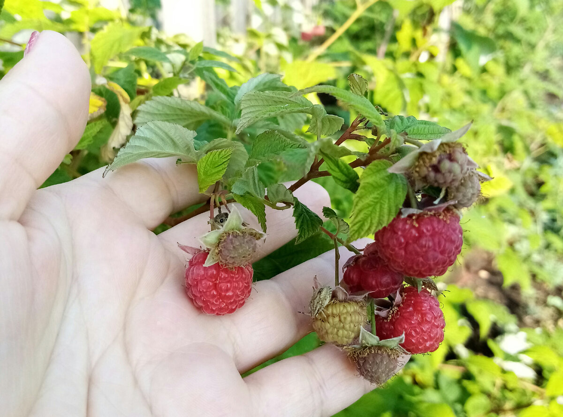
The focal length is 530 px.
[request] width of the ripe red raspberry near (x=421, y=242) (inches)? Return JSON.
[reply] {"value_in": 0.8}
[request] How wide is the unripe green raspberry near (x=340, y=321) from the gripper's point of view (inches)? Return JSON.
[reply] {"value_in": 0.6}
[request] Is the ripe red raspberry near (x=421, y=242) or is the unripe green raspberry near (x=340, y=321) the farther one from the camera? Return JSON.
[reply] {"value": "unripe green raspberry"}
